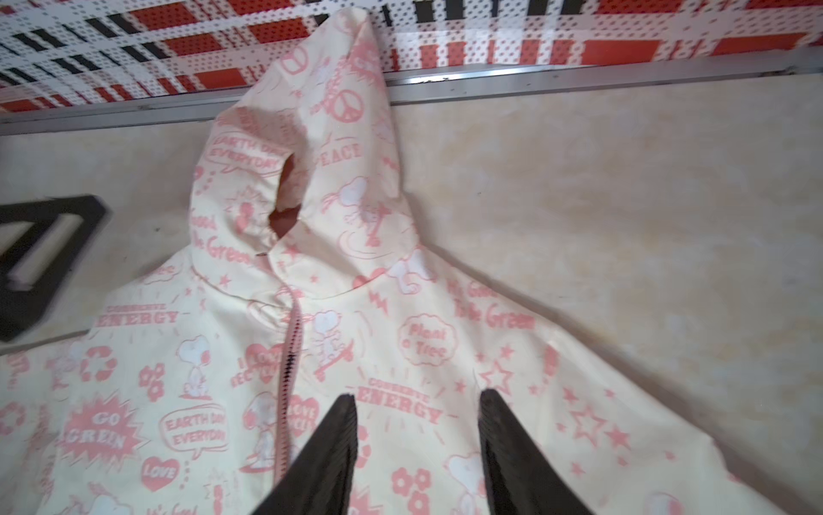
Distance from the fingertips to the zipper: 20.4 cm.
